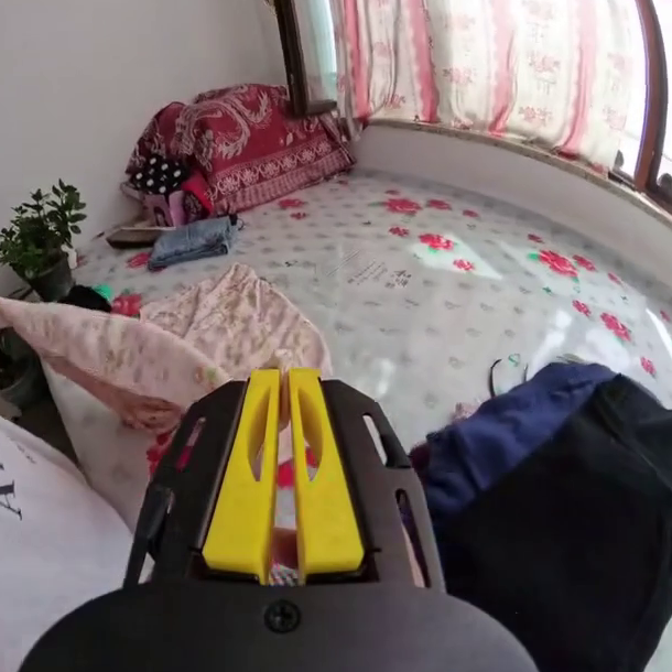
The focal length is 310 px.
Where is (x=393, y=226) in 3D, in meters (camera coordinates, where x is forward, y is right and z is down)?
(1.327, 0.262, -0.476)

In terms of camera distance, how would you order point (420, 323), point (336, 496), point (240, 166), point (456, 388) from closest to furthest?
point (336, 496) < point (456, 388) < point (420, 323) < point (240, 166)

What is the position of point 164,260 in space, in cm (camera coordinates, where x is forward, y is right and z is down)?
(108.9, -66.4, -32.0)

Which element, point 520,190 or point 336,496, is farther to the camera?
point 520,190

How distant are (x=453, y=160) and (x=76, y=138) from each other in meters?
2.006

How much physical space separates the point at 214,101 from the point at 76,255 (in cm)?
108.9

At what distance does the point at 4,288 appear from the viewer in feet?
3.021

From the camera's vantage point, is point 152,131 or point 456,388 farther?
point 152,131

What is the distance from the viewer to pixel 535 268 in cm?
114.0

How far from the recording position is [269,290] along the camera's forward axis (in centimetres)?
92.4

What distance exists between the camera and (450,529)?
223 millimetres

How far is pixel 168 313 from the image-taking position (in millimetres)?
886

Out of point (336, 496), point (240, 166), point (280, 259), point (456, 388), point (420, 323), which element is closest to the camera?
point (336, 496)

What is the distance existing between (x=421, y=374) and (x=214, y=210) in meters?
1.209

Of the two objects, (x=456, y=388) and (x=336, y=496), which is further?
(x=456, y=388)

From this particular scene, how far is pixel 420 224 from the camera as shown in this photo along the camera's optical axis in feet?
4.450

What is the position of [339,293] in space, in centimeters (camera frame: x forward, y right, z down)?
(95.7, 1.4, -13.0)

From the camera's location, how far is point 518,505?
209 mm

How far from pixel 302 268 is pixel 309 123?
1.164m

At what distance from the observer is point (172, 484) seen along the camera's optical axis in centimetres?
6.3

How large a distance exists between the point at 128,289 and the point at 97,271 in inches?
13.55

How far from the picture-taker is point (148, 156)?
1.324 m

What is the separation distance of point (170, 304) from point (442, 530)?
0.980 m
